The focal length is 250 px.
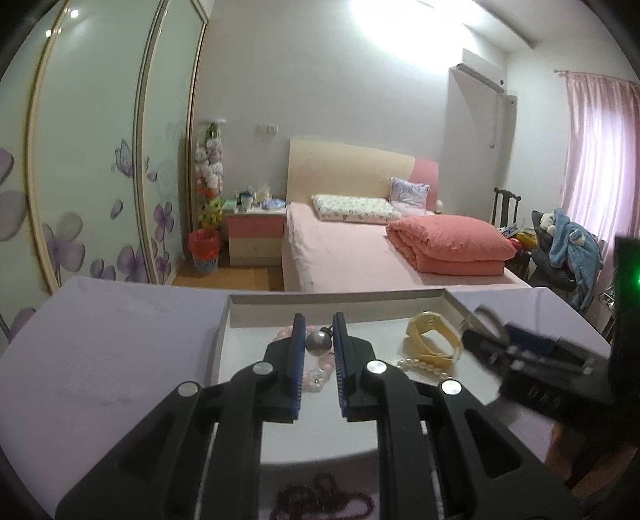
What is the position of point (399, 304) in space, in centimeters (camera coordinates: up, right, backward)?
(-6.3, 11.6, -34.0)

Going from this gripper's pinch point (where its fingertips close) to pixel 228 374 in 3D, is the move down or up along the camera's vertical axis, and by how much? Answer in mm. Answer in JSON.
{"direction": "down", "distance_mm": 78}

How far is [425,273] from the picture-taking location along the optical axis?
1.189 m

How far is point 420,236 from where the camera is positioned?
119.1 centimetres

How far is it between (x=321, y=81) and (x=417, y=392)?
229.3 cm

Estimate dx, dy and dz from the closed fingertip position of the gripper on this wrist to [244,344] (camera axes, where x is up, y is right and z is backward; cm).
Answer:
(-6.0, -8.5, -12.9)

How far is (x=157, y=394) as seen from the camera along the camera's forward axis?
173mm

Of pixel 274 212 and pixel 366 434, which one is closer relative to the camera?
pixel 366 434

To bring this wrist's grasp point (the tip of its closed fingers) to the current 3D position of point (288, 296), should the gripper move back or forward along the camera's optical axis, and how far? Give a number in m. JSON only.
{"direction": "forward", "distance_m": 0.175}

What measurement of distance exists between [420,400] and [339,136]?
2208 mm

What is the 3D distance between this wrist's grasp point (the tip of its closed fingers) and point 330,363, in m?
0.136

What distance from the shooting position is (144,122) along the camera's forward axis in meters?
0.923

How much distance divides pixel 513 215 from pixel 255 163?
280.1cm

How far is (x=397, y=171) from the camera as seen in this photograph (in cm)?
209.4

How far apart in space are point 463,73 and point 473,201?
156.0 centimetres

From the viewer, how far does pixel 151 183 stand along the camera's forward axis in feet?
3.933

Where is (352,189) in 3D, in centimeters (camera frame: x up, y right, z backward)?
(63.4, 29.1, -209.3)

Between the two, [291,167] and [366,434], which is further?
[291,167]

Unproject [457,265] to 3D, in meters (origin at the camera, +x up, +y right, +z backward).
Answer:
(-0.026, 0.735, -1.157)

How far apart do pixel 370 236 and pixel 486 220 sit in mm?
2105

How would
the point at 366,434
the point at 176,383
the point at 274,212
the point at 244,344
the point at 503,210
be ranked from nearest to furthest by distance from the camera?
the point at 366,434 → the point at 176,383 → the point at 244,344 → the point at 274,212 → the point at 503,210

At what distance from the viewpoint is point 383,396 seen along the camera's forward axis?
65 mm

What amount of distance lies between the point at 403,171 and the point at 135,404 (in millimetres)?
2384

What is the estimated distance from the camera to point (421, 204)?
2.125 metres

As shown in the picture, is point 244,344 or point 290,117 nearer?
point 244,344

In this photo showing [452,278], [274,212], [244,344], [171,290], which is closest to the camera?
[244,344]

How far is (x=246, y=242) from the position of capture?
1.867m
